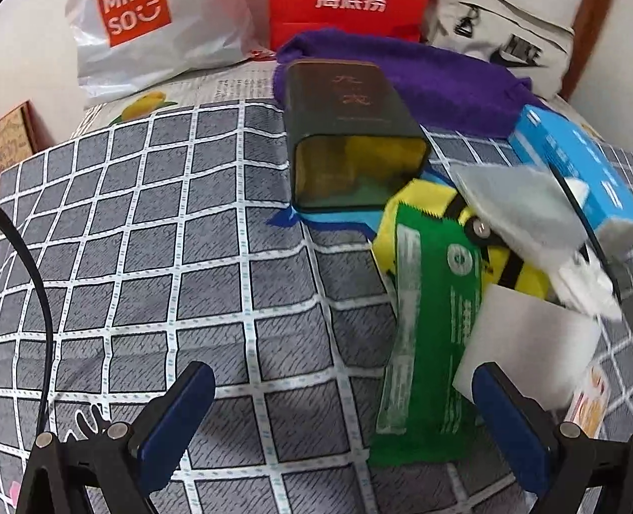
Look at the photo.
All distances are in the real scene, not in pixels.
<question>Report the point-to-point distance between the spot at pixel x=208, y=309 and the spot at pixel x=276, y=117. Answer in a sentence.</question>
<answer>Going straight from the spot at pixel x=208, y=309 to the spot at pixel x=276, y=117 covers 185 mm.</answer>
<question>Looking at this photo, is the spot at pixel x=226, y=342 or the spot at pixel x=348, y=57 farther from where the picture was taken? Answer in a sentence.</question>
<answer>Between the spot at pixel x=226, y=342 and the spot at pixel x=348, y=57, the one lying at greater depth is the spot at pixel x=348, y=57.</answer>
<question>How far does the camera sit from the spot at pixel x=208, y=309? Answer in a sentence.</question>
<answer>The distance from the camera to the spot at pixel x=208, y=309 is 156 mm.</answer>
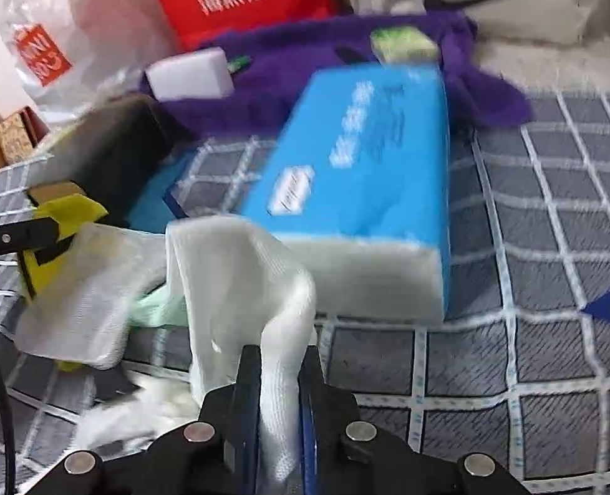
<question>Report the point-to-point distance between the spot at pixel x=214, y=35 and the spot at pixel x=537, y=47. Answer in a sentence.</question>
<answer>Going straight from the spot at pixel x=214, y=35 to the spot at pixel x=537, y=47 covers 417 mm.</answer>
<question>Looking at this photo, is the spot at pixel x=378, y=164 or the spot at pixel x=214, y=35 farther from where the picture was taken? Answer in a sentence.</question>
<answer>Between the spot at pixel x=378, y=164 and the spot at pixel x=214, y=35, the one lying at greater depth is the spot at pixel x=214, y=35.</answer>
<question>How far does the camera sit from the spot at pixel x=537, y=47? Answer in a sentence.</question>
<answer>The distance from the camera to the spot at pixel x=537, y=47 is 341 mm.</answer>
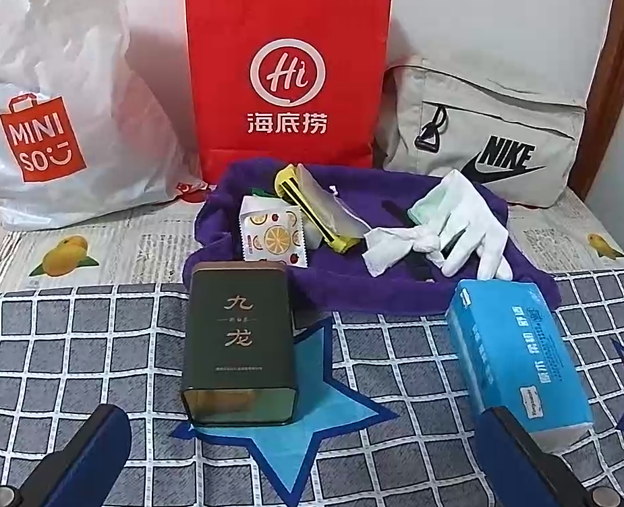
<question>Report the point-to-point distance between the spot at pixel x=541, y=23 and the spot at pixel x=397, y=310. Answer in a sentence.</question>
<answer>Going straight from the spot at pixel x=541, y=23 to the spot at pixel x=397, y=310 covers 590 mm.</answer>
<question>Looking at this photo, is the spot at pixel x=611, y=299 or the spot at pixel x=541, y=23 farther from where the picture was taken? Answer in a sentence.</question>
<answer>Between the spot at pixel x=611, y=299 and the spot at pixel x=541, y=23, the one lying at greater depth is the spot at pixel x=541, y=23.</answer>
<question>How far does the camera sit from the spot at pixel x=66, y=58? Answer in a sentence.</question>
<answer>The distance from the camera to the spot at pixel x=66, y=58 is 319 mm.</answer>
